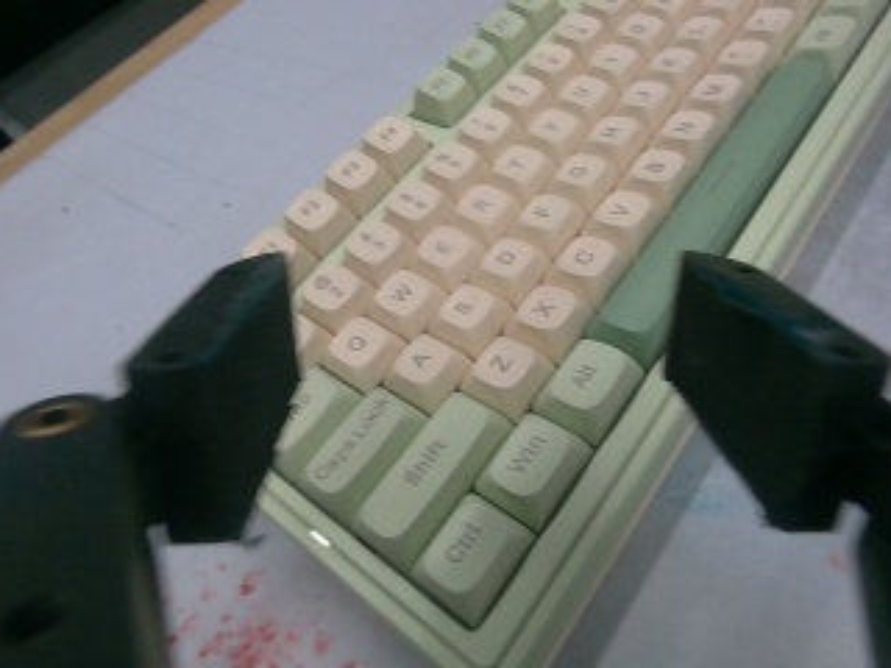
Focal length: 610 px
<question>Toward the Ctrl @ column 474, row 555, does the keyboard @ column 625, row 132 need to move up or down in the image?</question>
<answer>down</answer>
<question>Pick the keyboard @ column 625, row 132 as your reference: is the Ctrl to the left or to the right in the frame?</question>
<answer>left</answer>
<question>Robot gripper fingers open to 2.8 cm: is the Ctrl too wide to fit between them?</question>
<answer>no</answer>
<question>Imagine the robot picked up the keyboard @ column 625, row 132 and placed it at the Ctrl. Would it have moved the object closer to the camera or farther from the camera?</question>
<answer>closer</answer>
